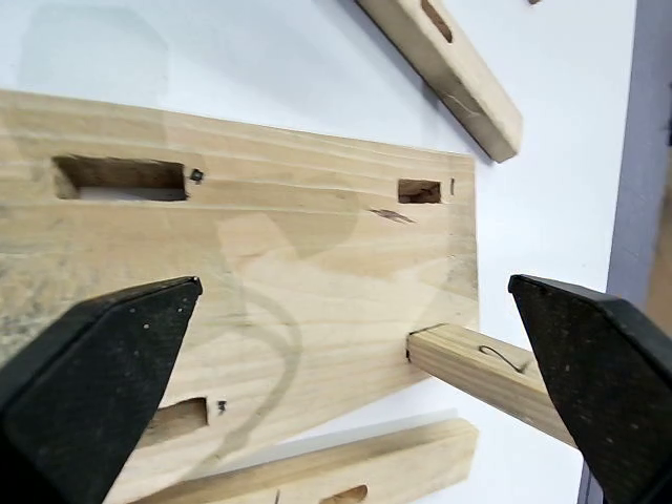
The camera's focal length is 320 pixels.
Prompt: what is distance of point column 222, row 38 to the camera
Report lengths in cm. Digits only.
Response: 14.8

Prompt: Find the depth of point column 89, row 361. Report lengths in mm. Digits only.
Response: 58

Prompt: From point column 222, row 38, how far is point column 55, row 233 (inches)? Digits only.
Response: 4.4

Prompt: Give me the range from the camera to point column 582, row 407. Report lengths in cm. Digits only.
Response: 6.8

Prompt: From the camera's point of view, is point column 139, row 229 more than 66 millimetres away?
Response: Yes.

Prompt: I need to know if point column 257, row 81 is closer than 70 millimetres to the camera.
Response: No.

